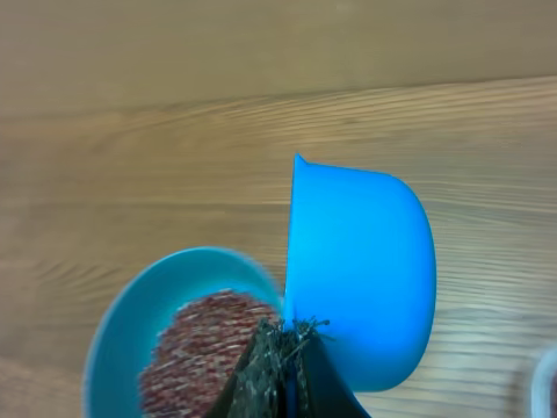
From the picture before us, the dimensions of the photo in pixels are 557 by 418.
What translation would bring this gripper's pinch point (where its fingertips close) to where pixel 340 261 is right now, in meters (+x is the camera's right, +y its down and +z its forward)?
(0.013, -0.020, 0.009)

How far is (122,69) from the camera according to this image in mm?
520

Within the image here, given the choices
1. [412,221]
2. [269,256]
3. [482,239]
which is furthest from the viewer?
[269,256]

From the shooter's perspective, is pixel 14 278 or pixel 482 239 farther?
pixel 14 278

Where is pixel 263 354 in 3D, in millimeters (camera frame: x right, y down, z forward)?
(-3, 29, 74)

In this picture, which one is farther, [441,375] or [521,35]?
[521,35]

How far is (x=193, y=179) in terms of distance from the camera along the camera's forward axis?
19.05 inches

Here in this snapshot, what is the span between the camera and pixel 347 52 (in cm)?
41.5

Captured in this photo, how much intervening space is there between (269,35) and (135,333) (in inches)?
13.05

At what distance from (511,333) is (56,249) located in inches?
20.89

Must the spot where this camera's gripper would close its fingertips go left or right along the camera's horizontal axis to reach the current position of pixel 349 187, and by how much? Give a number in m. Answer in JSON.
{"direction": "right", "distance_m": 0.019}

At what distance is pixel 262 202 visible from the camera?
16.97 inches

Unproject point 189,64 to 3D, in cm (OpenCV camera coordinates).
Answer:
(-11.3, -18.5, 48.5)

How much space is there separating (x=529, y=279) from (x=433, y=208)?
0.331 ft

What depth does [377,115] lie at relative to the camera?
1.415ft

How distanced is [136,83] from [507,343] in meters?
0.542

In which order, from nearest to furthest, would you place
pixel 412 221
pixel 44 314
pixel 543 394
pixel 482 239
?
pixel 412 221 < pixel 543 394 < pixel 482 239 < pixel 44 314

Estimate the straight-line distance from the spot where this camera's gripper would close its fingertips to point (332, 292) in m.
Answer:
0.017

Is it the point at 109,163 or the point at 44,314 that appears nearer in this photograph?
the point at 44,314

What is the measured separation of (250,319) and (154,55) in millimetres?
360

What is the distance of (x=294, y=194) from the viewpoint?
4.51 inches

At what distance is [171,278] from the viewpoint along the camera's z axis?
32.6 cm

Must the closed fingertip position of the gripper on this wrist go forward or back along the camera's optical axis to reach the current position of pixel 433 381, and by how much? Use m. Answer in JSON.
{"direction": "forward", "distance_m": 0.200}

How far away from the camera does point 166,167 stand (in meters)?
0.510

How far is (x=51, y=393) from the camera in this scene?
1.352 ft

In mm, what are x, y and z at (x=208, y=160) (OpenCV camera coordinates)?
(-90, -62, 490)

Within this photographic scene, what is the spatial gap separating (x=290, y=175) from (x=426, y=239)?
1.073 ft
